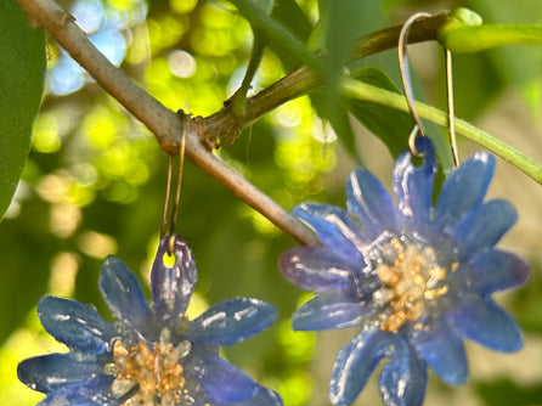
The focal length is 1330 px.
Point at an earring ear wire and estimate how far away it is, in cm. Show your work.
Pixel: (410, 91)
Opposite edges: (408, 18), (455, 165)
Apparent span = √((455 − 408)² + (165 − 18)²) = 154 px
Physical span ≈ 1.8 cm
Depth = focal length × physical span / apparent span = 1330 × 1.8 / 154 = 15.5 cm
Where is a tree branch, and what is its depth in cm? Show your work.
Pixel: (309, 82)
Opposite edges: (204, 133), (447, 13)
Apparent span = √((447 − 204)² + (133 − 13)²) = 271 px
Physical span ≈ 3.2 cm
Depth = focal length × physical span / apparent span = 1330 × 3.2 / 271 = 15.7 cm
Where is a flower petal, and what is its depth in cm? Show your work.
Pixel: (173, 282)
Opposite edges: (169, 328), (176, 237)
Apparent span = √((176 − 169)² + (328 − 237)²) = 91 px
Physical span ≈ 1.1 cm
Depth = focal length × physical span / apparent span = 1330 × 1.1 / 91 = 16.1 cm
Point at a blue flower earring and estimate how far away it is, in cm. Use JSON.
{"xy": [407, 274], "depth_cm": 15.4}
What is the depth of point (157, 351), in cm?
15.7
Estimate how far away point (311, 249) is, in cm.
15.0
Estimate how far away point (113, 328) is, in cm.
15.8
